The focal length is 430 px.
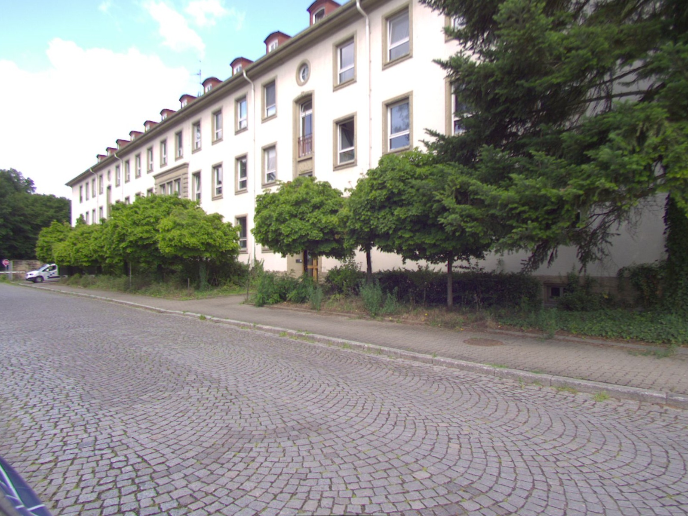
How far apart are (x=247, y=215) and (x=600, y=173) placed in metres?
20.8

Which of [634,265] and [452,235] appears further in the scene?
[634,265]

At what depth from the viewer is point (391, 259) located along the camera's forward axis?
16.8m

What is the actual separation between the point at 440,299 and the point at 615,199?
786 centimetres

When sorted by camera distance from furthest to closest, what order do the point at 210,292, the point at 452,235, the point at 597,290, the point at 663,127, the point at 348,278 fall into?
the point at 210,292, the point at 348,278, the point at 597,290, the point at 452,235, the point at 663,127

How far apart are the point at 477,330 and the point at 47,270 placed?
151 ft

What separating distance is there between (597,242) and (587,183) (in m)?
3.52

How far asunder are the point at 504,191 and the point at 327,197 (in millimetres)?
7916

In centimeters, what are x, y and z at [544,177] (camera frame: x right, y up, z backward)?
(324, 126, -695)

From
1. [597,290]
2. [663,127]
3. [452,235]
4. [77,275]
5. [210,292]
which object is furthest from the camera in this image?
[77,275]

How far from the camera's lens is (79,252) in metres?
29.6

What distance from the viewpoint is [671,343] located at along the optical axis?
6.83m

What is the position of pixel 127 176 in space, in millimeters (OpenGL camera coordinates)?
(-20694, 7510, -40693)

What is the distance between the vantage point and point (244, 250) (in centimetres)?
2518

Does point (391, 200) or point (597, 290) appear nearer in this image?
point (391, 200)

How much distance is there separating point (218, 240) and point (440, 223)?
12399 mm

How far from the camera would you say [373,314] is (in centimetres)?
1138

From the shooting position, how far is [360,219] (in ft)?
35.4

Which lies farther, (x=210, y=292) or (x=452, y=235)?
(x=210, y=292)

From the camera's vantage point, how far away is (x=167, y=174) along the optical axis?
1288 inches

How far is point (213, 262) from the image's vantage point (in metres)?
22.9

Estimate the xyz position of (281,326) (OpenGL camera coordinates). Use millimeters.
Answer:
(-1535, -1636, -10517)

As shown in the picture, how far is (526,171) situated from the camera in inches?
259
